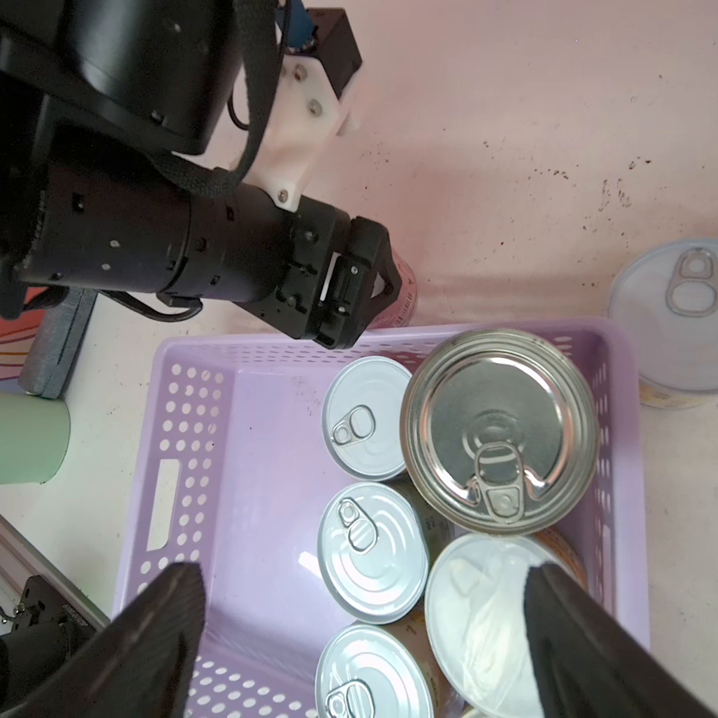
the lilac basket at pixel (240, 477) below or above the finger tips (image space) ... above
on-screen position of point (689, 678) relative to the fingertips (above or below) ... below
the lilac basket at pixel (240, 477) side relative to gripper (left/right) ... left
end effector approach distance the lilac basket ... 23.2 cm
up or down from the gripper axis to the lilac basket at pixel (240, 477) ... down
